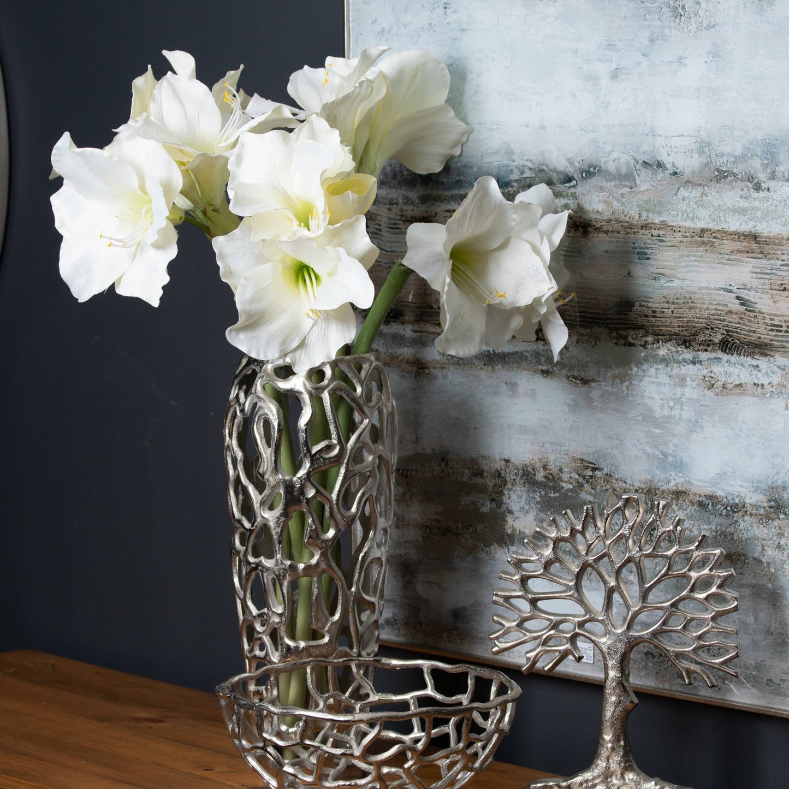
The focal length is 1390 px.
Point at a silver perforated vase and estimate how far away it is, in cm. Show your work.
Location: (310, 505)
Edges: (305, 656), (315, 368)
Apparent size = √((315 - 305)² + (656 - 368)²) = 288 px
True size ≈ 27.6 cm
Distance = focal length · true size / apparent size = 1390 · 27.6 / 288 = 133.2 cm
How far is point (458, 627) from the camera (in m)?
1.461
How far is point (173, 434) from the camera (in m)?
1.719
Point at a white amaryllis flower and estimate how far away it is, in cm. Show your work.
Location: (490, 269)
Edges: (473, 354), (494, 181)
Apparent size = √((494 - 473)² + (354 - 181)²) = 174 px
True size ≈ 16.0 cm
Distance = focal length · true size / apparent size = 1390 · 16.0 / 174 = 127.8 cm
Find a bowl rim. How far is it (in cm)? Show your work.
Location: (370, 716)
Edges: (216, 689), (519, 689)
Apparent size = 519 - 216 = 303 px
True size ≈ 26.5 cm
Distance = focal length · true size / apparent size = 1390 · 26.5 / 303 = 121.6 cm
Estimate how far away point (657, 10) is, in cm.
131.7
